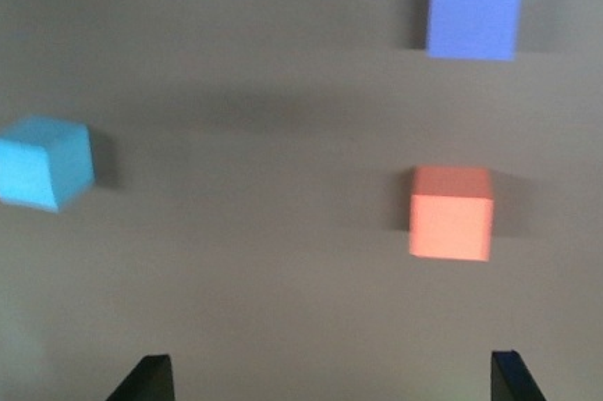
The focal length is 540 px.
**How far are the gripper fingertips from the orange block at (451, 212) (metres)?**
about 0.290 m

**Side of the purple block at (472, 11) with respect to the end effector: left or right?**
right

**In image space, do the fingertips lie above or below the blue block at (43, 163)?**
below

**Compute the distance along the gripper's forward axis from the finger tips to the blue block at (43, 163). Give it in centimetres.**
about 31.7 cm

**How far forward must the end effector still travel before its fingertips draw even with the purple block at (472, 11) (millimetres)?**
about 223 mm

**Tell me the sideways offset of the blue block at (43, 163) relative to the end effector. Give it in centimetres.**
27.4 cm left

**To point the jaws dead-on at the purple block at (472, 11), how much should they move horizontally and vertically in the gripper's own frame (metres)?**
0.085 m right, 0.140 m up

